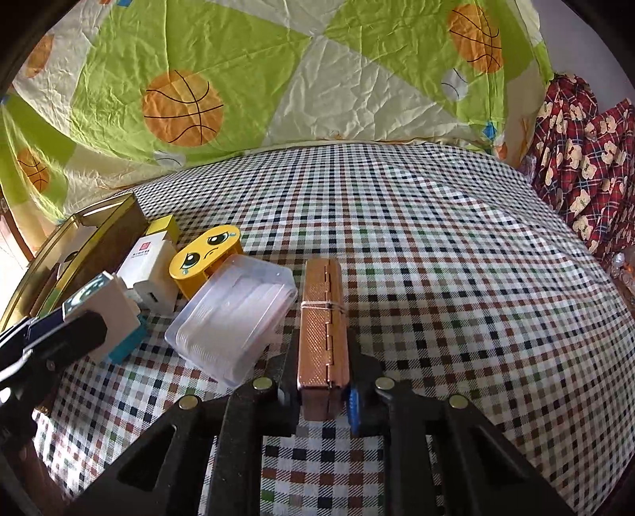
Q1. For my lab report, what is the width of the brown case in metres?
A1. 0.018 m.

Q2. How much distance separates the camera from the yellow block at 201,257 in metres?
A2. 0.154 m.

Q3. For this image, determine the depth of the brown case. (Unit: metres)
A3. 0.085 m.

